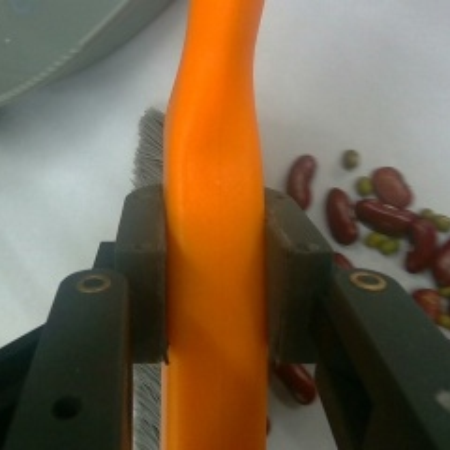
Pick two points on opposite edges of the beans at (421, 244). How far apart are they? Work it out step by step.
Actual size ≈ 1.4 cm
Edge pixels: (418, 271), (425, 221)
Size in the image = √((425 - 418)² + (271 - 221)²) = 50 px
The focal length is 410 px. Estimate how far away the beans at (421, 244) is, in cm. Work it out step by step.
Depth = focal length × actual size / size in the image = 410 × 1.4 / 50 = 11.5 cm
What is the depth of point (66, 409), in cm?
4.9
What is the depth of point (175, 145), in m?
0.079
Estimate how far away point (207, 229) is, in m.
0.078
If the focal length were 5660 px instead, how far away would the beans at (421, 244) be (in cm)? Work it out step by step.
Depth = focal length × actual size / size in the image = 5660 × 1.4 / 50 = 158.5 cm
